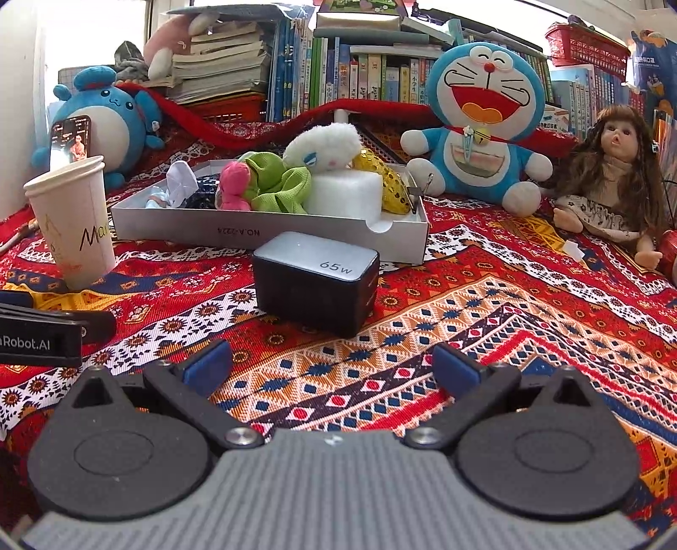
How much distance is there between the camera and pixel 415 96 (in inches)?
20.46

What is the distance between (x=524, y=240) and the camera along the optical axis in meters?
0.301

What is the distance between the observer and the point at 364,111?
483 mm

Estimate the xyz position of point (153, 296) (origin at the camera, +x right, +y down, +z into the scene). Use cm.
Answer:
(-12.5, 1.9, 19.2)

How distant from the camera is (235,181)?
9.75 inches

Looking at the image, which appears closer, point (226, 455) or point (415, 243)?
point (226, 455)

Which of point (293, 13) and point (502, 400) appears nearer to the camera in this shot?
point (502, 400)

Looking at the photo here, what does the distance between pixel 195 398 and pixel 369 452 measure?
4.4 cm

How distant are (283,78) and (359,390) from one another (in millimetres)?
552

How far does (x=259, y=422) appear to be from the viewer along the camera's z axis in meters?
0.119

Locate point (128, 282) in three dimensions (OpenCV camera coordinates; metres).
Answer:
(-0.158, 0.010, 0.205)

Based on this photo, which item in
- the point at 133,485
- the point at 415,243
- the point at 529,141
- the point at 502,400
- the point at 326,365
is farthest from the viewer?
the point at 529,141

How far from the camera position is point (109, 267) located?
0.216 m

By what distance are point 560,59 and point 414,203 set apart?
2.040 ft

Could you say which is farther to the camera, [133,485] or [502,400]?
[502,400]

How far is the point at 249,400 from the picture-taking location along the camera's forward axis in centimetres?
13.0

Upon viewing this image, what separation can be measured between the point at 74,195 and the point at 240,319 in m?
0.157

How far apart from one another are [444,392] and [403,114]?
468mm

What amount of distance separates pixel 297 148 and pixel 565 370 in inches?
10.86

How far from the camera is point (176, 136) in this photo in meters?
0.527

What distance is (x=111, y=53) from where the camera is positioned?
47.9 centimetres

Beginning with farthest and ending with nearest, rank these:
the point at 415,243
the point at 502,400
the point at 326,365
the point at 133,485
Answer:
the point at 415,243 → the point at 326,365 → the point at 502,400 → the point at 133,485

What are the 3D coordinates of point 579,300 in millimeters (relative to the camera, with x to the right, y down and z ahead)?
(201, 25, 202)
